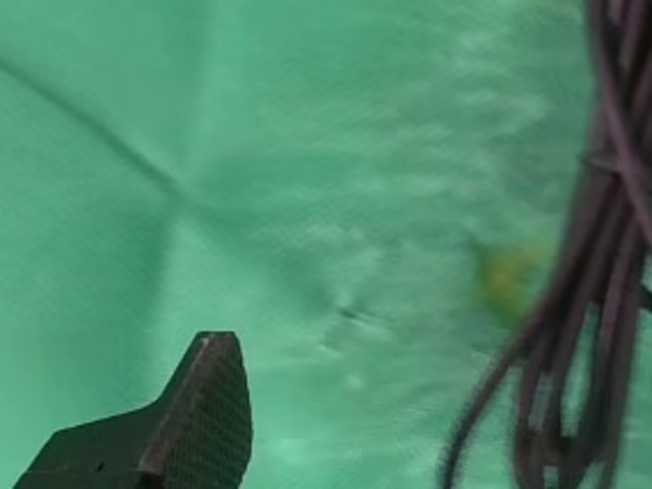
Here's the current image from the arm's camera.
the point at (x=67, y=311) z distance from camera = 176 mm
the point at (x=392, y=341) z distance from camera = 181 mm
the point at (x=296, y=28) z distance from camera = 169 mm
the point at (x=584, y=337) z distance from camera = 178 mm
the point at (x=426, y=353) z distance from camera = 182 mm
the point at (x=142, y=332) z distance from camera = 177 mm
